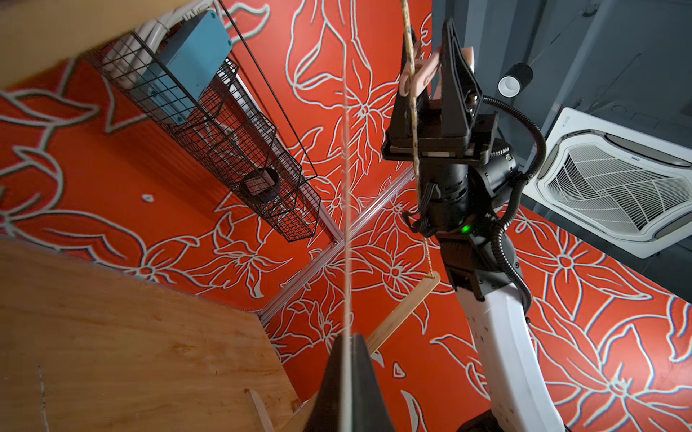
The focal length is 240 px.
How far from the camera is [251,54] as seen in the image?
0.42m

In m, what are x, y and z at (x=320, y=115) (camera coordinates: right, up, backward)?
(-0.075, 0.224, -0.620)

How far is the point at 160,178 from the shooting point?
1.524 feet

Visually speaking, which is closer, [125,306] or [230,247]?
[125,306]

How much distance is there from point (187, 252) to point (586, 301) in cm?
107.2

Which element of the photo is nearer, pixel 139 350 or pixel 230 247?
pixel 139 350

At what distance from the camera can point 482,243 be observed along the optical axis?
10.42 inches

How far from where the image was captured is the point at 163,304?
507mm

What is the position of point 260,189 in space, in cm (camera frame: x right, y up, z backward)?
(-18.1, 3.7, -48.7)

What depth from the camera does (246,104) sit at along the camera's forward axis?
0.46 metres

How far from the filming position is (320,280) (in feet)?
3.06

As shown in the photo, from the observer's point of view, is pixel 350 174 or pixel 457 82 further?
pixel 350 174

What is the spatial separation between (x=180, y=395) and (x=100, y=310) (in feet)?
0.58

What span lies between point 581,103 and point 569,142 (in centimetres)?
25.1

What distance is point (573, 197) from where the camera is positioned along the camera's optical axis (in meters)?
1.94

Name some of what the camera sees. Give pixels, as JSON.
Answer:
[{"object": "peg", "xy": [419, 75]}]

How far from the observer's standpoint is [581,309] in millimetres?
680

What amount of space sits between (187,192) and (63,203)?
17.2cm
